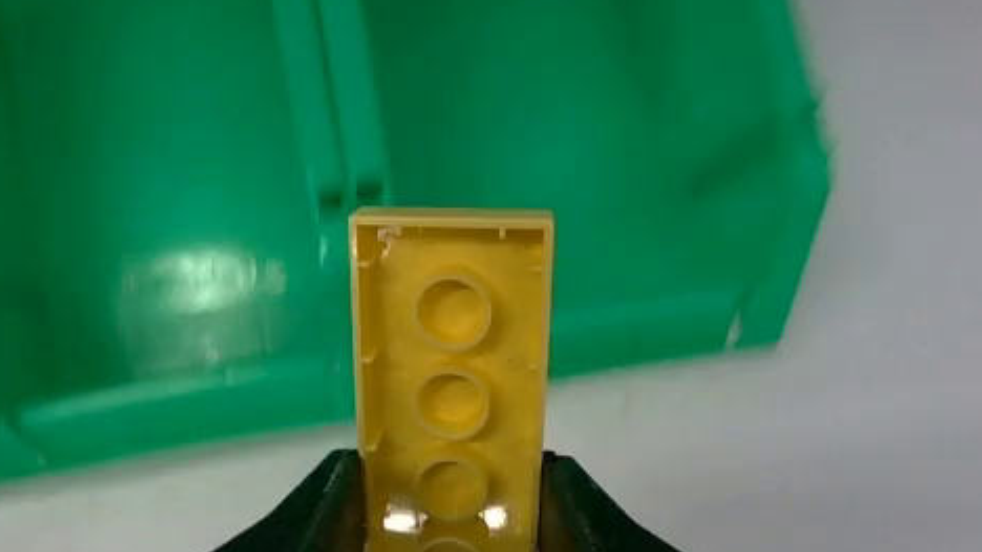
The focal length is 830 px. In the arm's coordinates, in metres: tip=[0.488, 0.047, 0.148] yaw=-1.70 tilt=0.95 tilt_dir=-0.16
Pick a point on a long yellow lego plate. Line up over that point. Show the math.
Long yellow lego plate: pixel (452, 349)
Spot straight below the gripper: (450, 471)
Gap right in the picture ≈ 0.000 m
Gap up in the picture ≈ 0.019 m
Picture right, in the arm's axes = (cos(yaw), sin(yaw)) = (cos(-1.70), sin(-1.70)) = (-0.129, -0.992)
Picture up, in the arm's axes = (-sin(yaw), cos(yaw)) = (0.992, -0.129)
Move = gap right × picture right + gap up × picture up = 0.000 × (-0.129, -0.992) + 0.019 × (0.992, -0.129) = (0.019, -0.002) m
New position = tip + move = (0.488, 0.047) + (0.019, -0.002) = (0.507, 0.045) m
Distance to move = √(0.019² + (-0.002)²) = 0.019 m
Already lined up (within 0.02 m)? 0.019 < 0.02, so yes
